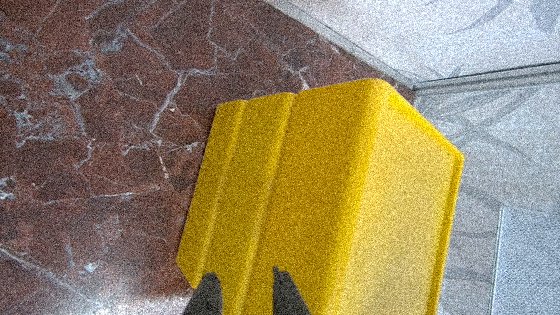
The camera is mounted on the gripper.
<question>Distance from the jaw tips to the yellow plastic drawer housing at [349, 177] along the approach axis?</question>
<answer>approx. 6.0 centimetres</answer>
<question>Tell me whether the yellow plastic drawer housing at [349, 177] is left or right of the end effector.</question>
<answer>right</answer>
